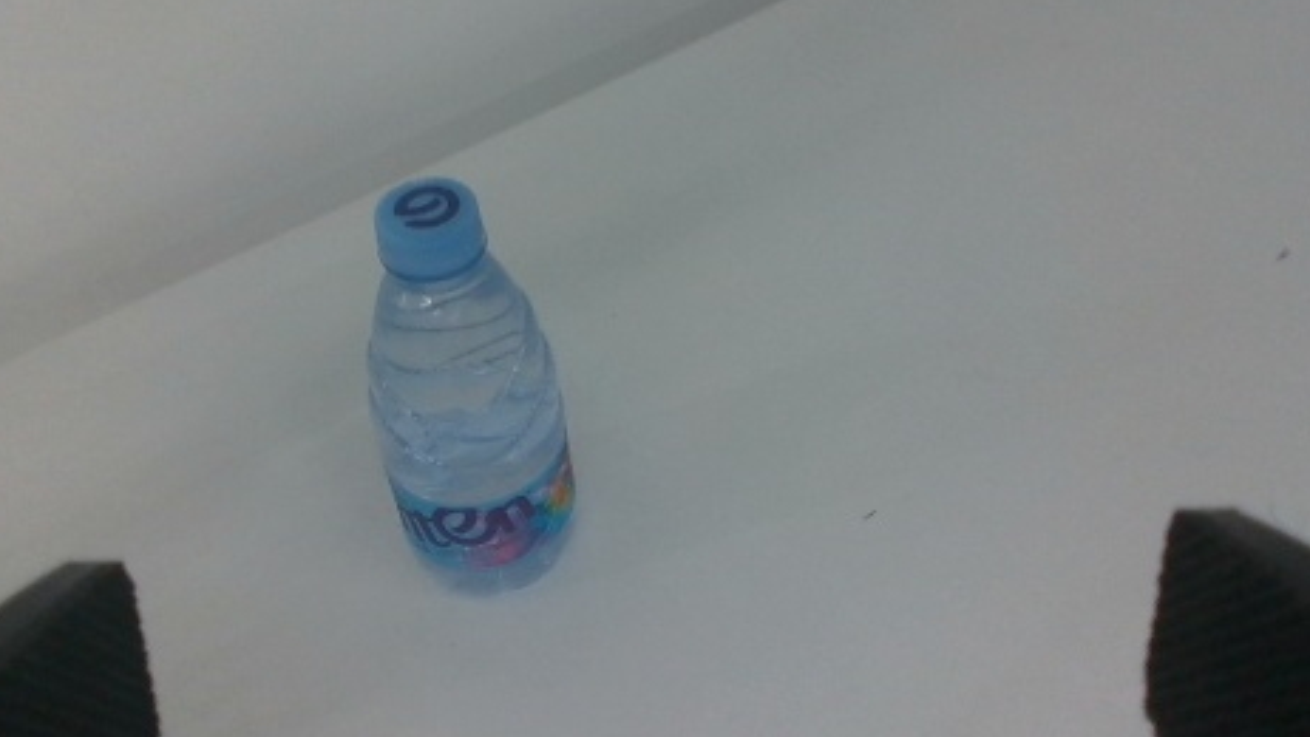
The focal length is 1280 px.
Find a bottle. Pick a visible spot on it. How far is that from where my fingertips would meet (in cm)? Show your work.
Where the fingertips would meet: at (649, 632), depth ≈ 11.9 cm
Bottle: at (469, 420), depth ≈ 40.7 cm
Forward = object depth - fingertip depth = 40.7 - 11.9 = 28.8 cm
Right of the fingertips ≈ -4.8 cm
Down from the fingertips ≈ 0.2 cm
Total distance = √(forward² + right² + down²) = √(28.8² + (-4.8)² + 0.2²) = 29.2 cm
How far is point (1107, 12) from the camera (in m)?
0.676
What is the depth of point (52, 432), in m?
0.549
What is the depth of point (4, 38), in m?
0.551
